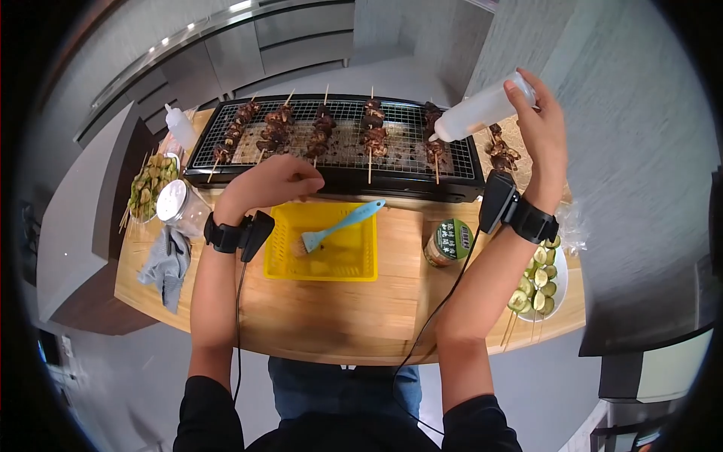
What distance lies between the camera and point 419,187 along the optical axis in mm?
428

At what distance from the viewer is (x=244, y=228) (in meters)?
0.260

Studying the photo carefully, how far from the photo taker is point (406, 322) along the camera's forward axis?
32.8cm

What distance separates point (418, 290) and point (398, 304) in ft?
0.135

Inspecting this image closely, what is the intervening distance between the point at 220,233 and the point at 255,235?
0.057m

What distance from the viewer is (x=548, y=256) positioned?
364mm

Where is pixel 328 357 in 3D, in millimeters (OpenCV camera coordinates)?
(-72, 214, 319)

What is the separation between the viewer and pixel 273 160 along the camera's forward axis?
0.256 metres

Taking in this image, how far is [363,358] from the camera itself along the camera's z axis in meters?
0.322

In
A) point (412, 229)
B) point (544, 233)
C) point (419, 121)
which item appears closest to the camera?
point (544, 233)

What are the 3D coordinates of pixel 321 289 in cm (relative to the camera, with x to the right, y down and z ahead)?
(-7.9, 10.1, 34.0)

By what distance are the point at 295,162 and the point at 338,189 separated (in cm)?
15.5

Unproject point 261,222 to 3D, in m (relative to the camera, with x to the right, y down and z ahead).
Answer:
(-0.143, -0.001, 0.274)

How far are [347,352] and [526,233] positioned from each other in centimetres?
29.9

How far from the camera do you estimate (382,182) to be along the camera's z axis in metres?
0.434

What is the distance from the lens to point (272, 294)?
32.6cm

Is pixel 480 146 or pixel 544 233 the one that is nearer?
pixel 544 233

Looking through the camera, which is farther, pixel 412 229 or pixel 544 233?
pixel 412 229

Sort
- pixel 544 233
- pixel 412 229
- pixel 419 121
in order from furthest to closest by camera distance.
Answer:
1. pixel 419 121
2. pixel 412 229
3. pixel 544 233

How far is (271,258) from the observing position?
314 millimetres

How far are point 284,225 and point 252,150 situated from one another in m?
0.221

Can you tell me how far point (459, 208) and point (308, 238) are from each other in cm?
28.8
